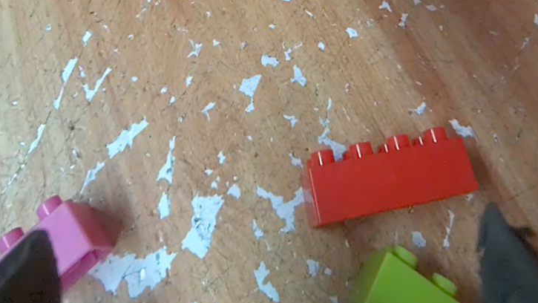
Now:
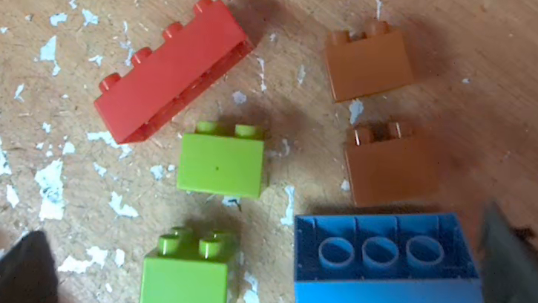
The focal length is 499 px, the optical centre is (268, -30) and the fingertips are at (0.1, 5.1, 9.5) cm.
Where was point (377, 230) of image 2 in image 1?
out of view
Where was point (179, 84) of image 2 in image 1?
[394, 198]
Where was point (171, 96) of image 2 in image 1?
[382, 205]
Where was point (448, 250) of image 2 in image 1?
out of view
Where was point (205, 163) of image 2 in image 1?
[402, 298]
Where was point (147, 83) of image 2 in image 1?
[361, 180]
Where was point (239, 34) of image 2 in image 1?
[471, 184]
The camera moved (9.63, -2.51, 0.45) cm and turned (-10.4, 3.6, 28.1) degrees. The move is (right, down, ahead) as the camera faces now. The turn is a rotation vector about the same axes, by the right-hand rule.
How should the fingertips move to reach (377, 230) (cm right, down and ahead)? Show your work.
Match in image 1: out of view, so can't triangulate
Depth by eye ≈ 19.7 cm
Right of the camera ≈ 4.3 cm
Down from the camera ≈ 9.6 cm
Offset = (right, down, depth) - fingertips = (4.3, 9.6, 19.7) - (0.1, 5.1, 9.5) = (4.2, 4.5, 10.2) cm
Between the fingers? no
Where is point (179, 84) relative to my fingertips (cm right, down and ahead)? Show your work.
Match in image 1: (394, 198)
Lens distortion: small
Without the rotation = (394, 198) rotated by (10.4, -3.6, -28.1) degrees = (422, 25)
Parallax in x = 422 - 179 = 243 px
Pixels from centre = 422 - 268 = 154 px
Depth = (focal length · move right - pixels from centre · move ahead) / parallax = (499 · 9.63 - 154 · 0.45) / 243 = (4805.37 - 69.3) / 243 = 4736.07 / 243 = 19.5 cm
Right of the camera ≈ -3.5 cm
Down from the camera ≈ 4.1 cm
Offset = (right, down, depth) - fingertips = (-3.5, 4.1, 19.5) - (0.1, 5.1, 9.5) = (-3.6, -1.0, 10.0) cm
Between the fingers? no
